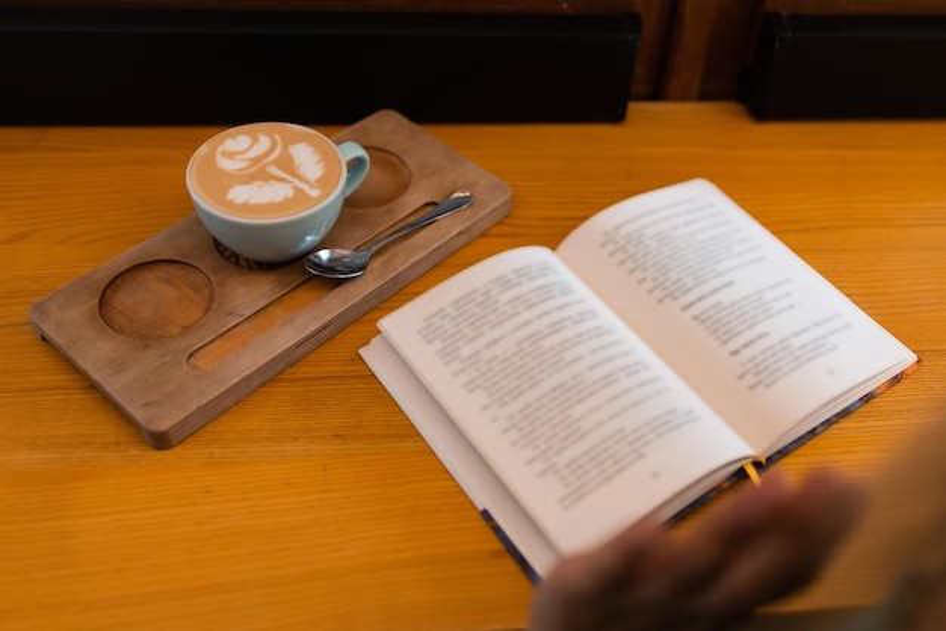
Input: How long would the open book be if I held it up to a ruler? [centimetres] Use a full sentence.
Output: The real-world length of the open book comes to approximately 27.9 centimeters.
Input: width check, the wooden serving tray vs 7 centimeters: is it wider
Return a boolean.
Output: True
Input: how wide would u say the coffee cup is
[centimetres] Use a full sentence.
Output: The true width of the coffee cup is 11.0 centimeters.
